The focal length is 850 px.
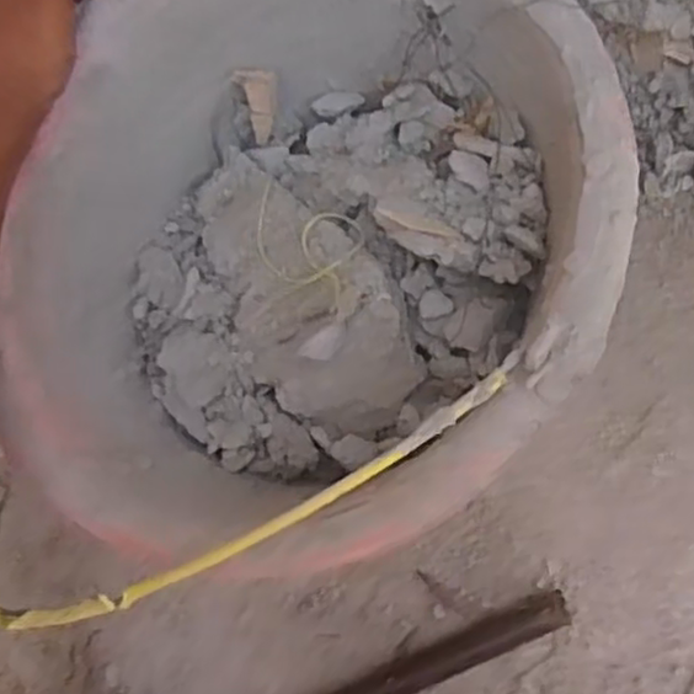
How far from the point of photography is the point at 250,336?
0.43 metres

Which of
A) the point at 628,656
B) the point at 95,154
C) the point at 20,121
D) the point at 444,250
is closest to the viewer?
the point at 20,121

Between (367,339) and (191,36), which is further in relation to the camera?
(191,36)

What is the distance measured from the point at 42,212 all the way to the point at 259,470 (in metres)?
0.16

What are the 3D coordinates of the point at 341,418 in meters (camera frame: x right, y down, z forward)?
(-0.002, 0.036, 0.418)

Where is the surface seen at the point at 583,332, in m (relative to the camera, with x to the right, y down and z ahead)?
(0.090, -0.005, 0.320)

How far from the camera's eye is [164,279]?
0.47 meters

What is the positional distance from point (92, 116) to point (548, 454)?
12.50 inches

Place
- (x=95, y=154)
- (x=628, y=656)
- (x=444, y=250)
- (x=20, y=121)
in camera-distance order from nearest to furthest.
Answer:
(x=20, y=121) < (x=444, y=250) < (x=95, y=154) < (x=628, y=656)

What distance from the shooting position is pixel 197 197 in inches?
19.29

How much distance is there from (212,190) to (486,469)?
0.780ft

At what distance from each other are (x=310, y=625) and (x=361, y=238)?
0.25 metres

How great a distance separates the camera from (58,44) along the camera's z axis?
1.246 ft

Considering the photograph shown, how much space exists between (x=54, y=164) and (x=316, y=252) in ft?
0.42

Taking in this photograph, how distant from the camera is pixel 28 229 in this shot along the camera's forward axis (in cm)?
40.6

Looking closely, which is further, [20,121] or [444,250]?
[444,250]

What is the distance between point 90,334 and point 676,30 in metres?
0.30

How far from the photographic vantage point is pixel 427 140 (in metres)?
0.45

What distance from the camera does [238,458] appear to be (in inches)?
17.17

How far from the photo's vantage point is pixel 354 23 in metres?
0.45

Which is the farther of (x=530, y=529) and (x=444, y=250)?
(x=530, y=529)

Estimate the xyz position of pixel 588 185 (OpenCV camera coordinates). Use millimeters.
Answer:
(96, -64, 337)

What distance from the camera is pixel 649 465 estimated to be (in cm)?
50.9
